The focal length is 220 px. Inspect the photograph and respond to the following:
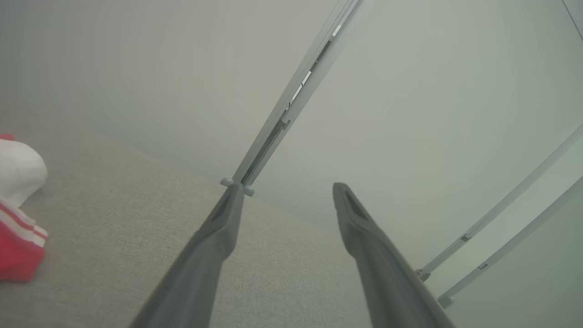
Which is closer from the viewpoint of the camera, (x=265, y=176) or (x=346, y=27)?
(x=346, y=27)

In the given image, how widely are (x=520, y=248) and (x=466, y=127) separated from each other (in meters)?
0.562

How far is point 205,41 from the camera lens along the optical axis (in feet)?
1.783

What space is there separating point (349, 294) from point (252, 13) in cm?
63.3

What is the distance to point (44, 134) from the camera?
292 mm

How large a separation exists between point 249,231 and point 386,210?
0.690 metres

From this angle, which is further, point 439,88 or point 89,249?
point 439,88

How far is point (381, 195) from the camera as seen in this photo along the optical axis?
84.6cm

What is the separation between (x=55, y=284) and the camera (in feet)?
0.551

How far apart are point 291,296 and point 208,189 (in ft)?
0.748

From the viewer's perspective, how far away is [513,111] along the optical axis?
744 millimetres

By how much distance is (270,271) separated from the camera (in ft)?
1.012

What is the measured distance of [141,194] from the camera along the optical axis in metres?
0.297

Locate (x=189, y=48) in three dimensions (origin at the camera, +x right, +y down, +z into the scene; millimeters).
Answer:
(-251, -302, 546)

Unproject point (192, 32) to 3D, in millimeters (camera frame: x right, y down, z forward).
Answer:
(-238, -335, 531)

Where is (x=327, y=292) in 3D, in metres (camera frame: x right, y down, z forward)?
(0.055, 0.185, 0.341)

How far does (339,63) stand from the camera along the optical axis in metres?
0.620

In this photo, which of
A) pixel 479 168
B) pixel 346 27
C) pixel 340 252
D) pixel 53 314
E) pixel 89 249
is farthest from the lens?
pixel 479 168

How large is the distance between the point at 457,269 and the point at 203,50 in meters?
1.343

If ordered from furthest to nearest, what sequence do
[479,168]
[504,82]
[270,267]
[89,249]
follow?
[479,168]
[504,82]
[270,267]
[89,249]

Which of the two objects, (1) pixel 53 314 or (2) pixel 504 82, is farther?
(2) pixel 504 82

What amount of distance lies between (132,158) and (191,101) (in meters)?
0.296

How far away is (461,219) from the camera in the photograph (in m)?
0.961
